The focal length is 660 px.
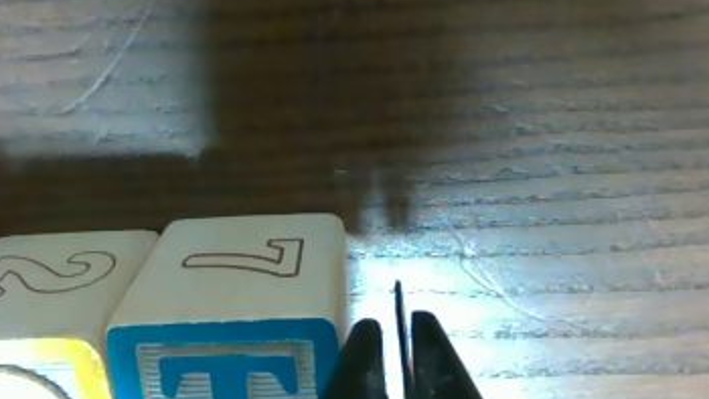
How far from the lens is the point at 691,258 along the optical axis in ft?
0.377

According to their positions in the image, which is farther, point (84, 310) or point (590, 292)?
point (590, 292)

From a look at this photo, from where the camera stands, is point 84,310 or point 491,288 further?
point 491,288

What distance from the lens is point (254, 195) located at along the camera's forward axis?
4.36 inches

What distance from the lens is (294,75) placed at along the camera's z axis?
102mm

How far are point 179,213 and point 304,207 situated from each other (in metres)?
0.021

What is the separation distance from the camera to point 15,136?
10.7 centimetres

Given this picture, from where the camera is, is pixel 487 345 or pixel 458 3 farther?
pixel 487 345

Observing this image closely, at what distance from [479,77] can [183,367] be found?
0.197 ft

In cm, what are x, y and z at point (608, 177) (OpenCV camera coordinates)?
(4.3, -0.4, 10.9)

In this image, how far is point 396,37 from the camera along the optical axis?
0.100m

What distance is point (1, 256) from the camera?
0.345ft

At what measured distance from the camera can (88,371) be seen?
87 mm

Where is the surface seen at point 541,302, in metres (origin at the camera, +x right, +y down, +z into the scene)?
(0.034, 0.018, 0.119)

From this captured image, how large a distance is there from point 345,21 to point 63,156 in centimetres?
5.1

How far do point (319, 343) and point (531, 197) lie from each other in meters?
0.046

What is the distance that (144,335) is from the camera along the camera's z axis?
85 millimetres
